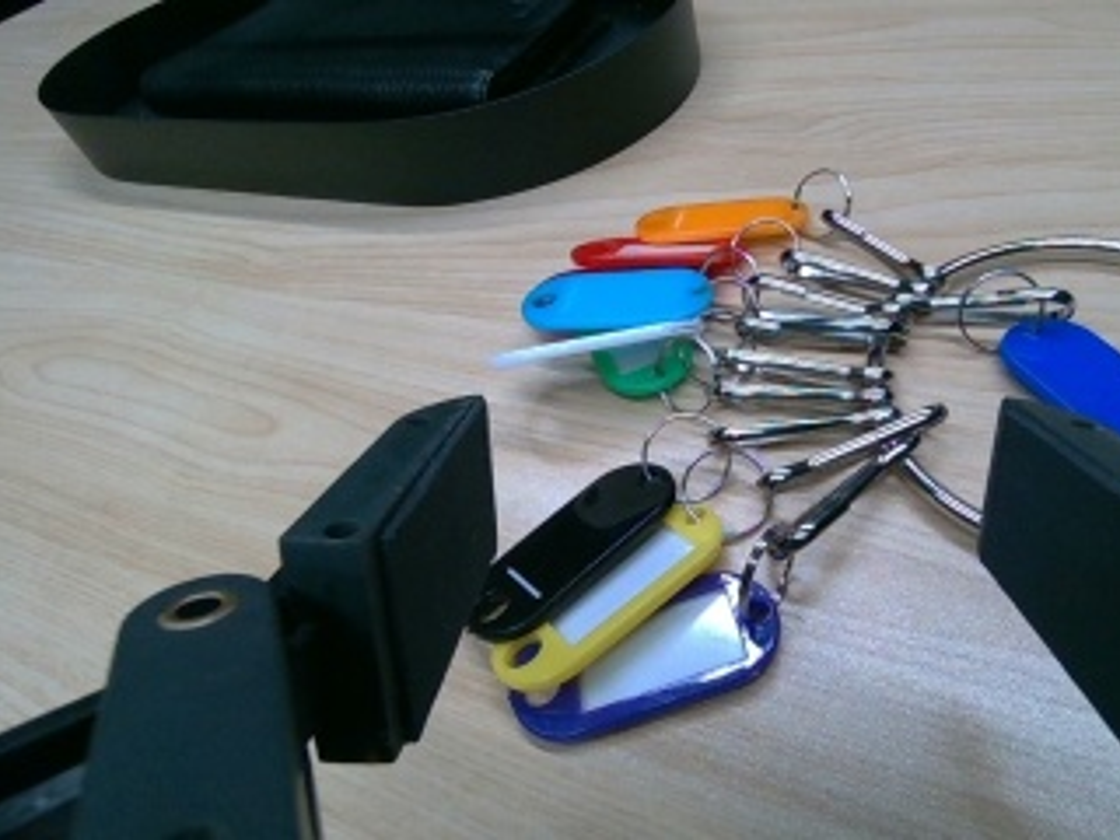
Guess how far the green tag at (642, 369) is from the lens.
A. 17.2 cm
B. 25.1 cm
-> A. 17.2 cm
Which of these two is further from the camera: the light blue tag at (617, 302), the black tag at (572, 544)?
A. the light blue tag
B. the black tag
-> A. the light blue tag
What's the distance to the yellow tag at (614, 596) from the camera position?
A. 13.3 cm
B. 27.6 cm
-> A. 13.3 cm
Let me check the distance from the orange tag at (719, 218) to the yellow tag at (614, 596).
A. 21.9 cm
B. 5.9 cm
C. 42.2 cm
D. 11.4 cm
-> D. 11.4 cm
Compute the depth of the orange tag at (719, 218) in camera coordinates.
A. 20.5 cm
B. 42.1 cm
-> A. 20.5 cm
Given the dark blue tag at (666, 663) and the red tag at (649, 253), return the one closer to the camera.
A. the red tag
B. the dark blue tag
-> B. the dark blue tag
